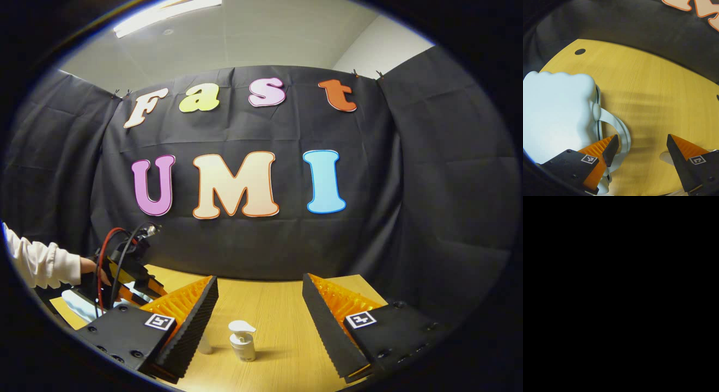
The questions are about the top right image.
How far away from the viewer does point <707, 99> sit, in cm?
Maybe 30.4 centimetres.
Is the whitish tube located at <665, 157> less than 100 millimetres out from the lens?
No
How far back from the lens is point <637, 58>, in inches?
Its depth is about 14.1 inches.
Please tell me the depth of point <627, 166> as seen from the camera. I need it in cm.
It's roughly 18.4 centimetres from the lens.
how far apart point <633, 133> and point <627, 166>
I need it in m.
Roughly 0.109 metres in a straight line.
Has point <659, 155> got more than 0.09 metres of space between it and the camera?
Yes
